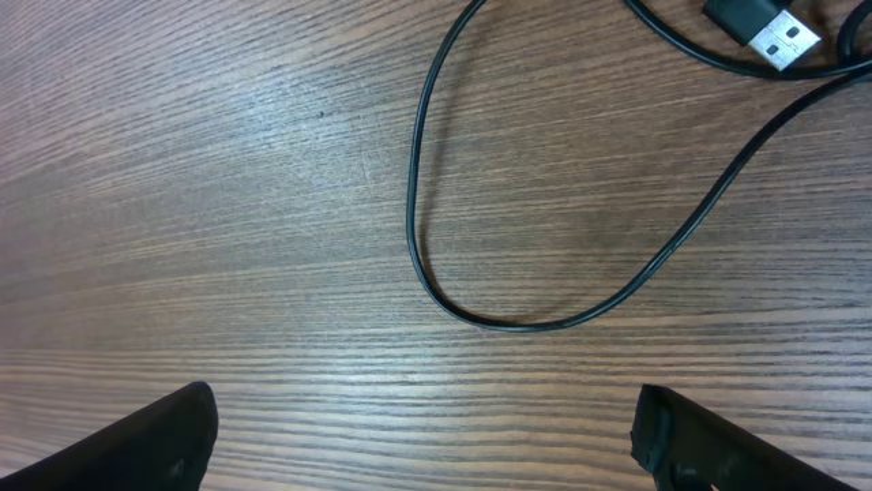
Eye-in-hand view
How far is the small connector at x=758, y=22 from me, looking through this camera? 0.122 metres
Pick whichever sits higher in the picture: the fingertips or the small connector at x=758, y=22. the small connector at x=758, y=22
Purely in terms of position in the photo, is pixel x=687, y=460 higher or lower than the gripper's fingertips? lower
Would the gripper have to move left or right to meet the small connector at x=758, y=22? right
